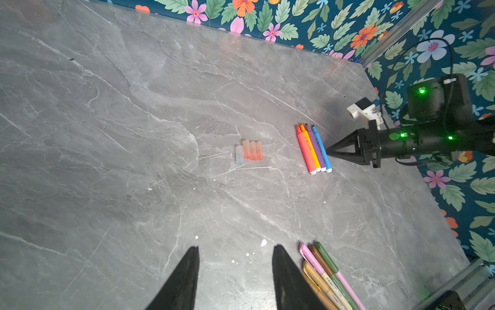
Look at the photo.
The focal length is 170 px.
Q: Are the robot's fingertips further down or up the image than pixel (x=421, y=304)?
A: The robot's fingertips are further up in the image.
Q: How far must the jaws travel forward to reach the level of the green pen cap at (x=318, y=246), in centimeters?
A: Still 16.2 cm.
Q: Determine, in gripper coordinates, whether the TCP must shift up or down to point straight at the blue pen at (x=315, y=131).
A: In the tool frame, the vertical direction toward the blue pen at (x=315, y=131) is down.
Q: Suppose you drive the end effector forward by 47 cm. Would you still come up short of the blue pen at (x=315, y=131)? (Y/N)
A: N
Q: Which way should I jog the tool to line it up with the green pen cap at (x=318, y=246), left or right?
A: Should be right.
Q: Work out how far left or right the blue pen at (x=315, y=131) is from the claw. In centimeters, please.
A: For the blue pen at (x=315, y=131): 20.7 cm to the right.
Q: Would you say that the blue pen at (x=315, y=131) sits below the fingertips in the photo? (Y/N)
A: N.
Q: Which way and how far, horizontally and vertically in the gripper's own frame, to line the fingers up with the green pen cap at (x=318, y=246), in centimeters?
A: The sideways and vertical offset from the gripper's axis to the green pen cap at (x=318, y=246) is 15.9 cm to the right and 20.4 cm down.
